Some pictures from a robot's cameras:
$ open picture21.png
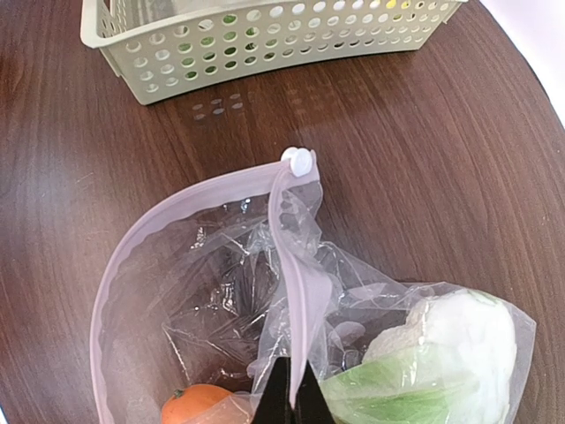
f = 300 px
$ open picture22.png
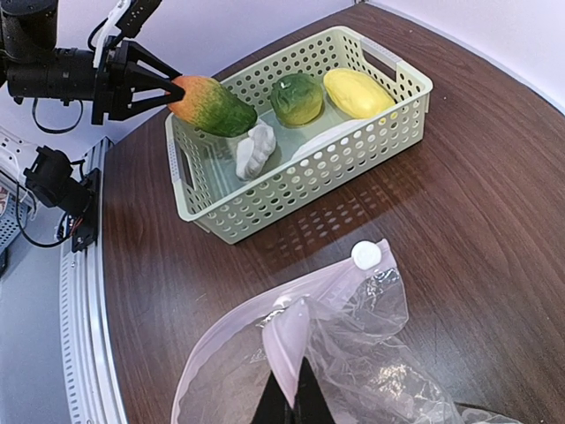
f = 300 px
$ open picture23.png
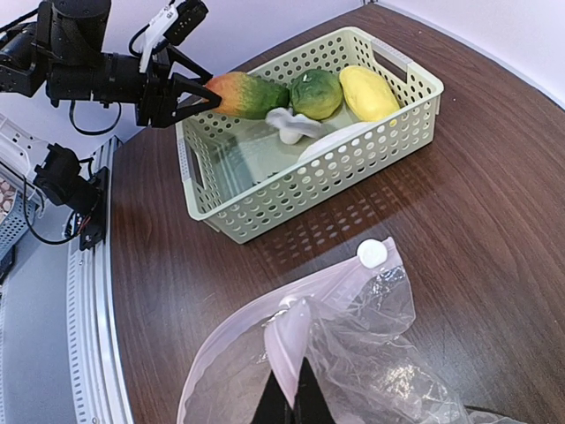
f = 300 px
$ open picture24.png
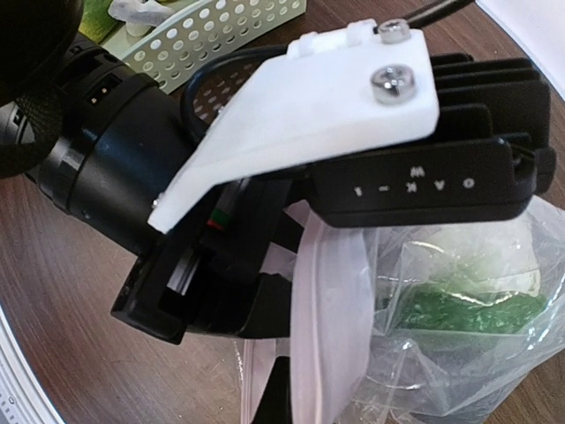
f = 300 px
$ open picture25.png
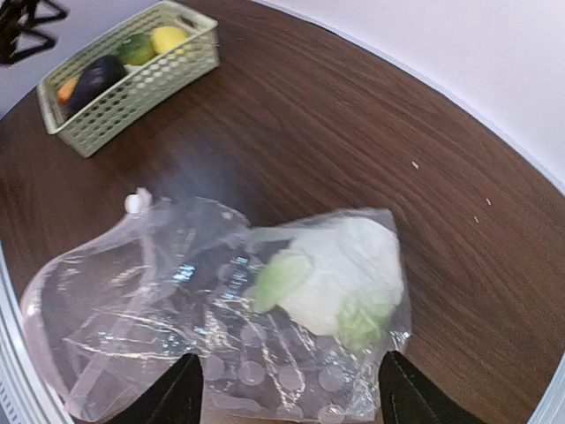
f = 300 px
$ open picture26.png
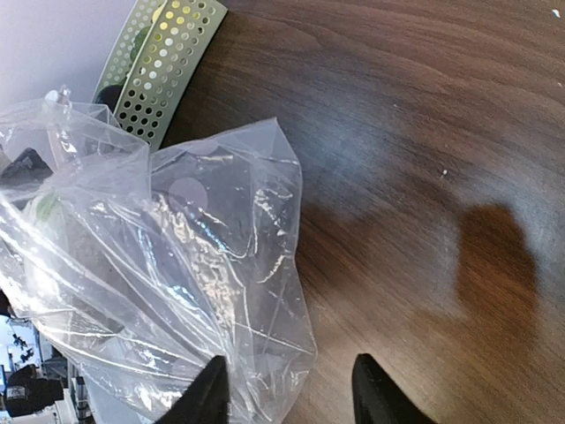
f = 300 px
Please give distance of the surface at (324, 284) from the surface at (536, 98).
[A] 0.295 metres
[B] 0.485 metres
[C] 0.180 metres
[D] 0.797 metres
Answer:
C
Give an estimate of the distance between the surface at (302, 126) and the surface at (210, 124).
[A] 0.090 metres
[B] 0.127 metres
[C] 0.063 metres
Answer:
B
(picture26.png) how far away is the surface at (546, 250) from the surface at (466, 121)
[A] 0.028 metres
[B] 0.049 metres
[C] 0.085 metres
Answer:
C
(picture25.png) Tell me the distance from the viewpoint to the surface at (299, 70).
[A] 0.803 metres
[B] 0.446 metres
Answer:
B
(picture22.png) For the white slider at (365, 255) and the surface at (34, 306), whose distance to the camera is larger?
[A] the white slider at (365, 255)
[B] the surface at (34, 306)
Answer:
B
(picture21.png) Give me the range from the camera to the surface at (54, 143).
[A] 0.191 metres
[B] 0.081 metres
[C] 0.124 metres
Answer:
A
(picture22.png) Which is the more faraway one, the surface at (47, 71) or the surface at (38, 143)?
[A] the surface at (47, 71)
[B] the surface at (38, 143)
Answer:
B
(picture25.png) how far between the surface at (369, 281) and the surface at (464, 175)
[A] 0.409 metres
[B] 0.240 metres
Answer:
B
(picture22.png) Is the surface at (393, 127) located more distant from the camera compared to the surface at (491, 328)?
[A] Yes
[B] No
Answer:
A
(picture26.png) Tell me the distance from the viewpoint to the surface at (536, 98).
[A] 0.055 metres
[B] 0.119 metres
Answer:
B
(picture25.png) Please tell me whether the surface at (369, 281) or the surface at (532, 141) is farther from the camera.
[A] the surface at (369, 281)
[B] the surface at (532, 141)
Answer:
B
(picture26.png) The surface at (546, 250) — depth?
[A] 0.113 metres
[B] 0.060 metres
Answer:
A
